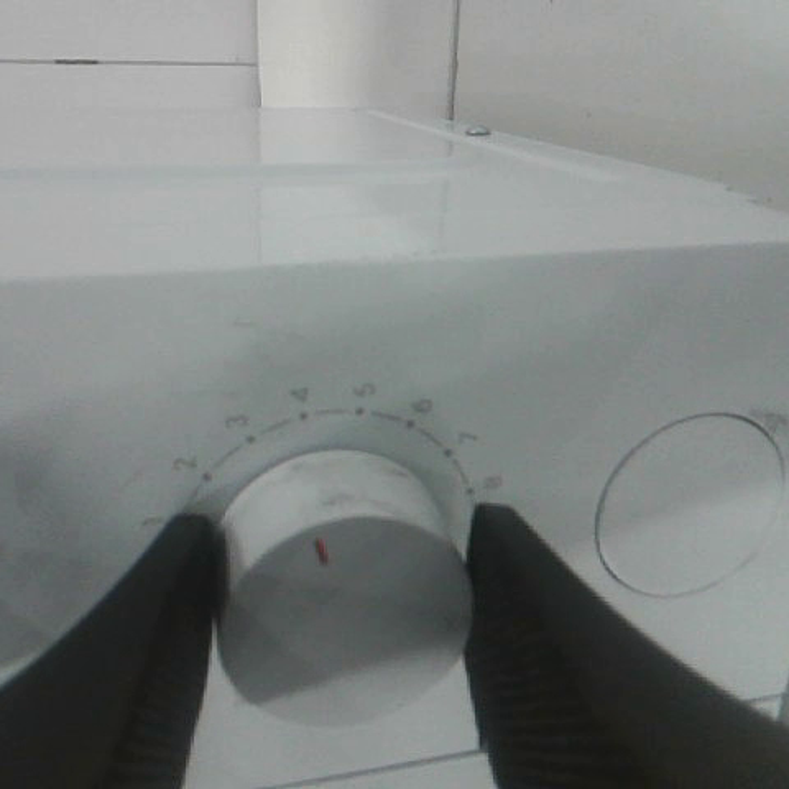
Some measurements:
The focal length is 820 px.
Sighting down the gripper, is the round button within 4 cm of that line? No
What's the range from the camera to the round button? 13.8 cm
